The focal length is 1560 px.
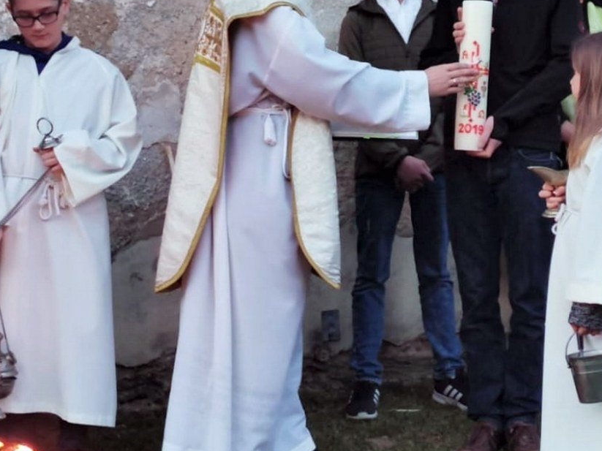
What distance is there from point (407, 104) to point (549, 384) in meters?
1.06

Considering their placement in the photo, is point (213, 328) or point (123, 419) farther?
point (123, 419)

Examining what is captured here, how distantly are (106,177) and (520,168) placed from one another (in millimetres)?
1382

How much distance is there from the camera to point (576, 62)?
14.4ft

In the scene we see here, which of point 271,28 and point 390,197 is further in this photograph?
point 390,197

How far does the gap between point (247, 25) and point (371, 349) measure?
171 centimetres

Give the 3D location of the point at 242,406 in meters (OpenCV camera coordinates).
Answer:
(-0.18, 0.58, 5.06)

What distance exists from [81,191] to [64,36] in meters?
0.59

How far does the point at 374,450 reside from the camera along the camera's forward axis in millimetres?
5612

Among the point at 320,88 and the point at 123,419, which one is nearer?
the point at 320,88

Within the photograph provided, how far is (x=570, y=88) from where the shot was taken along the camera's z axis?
202 inches

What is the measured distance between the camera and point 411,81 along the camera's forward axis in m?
5.00

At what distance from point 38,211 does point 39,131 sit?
10.3 inches

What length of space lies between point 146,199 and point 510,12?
173cm

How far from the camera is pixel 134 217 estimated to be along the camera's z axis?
20.2ft

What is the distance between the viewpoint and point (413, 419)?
6.05 meters

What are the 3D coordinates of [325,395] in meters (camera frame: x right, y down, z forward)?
(0.10, 0.70, 6.49)

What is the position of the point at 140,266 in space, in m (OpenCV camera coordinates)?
(-0.62, 0.16, 6.17)

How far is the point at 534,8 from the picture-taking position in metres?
5.20

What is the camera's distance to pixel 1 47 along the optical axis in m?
5.32

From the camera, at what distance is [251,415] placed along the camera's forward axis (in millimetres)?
5049
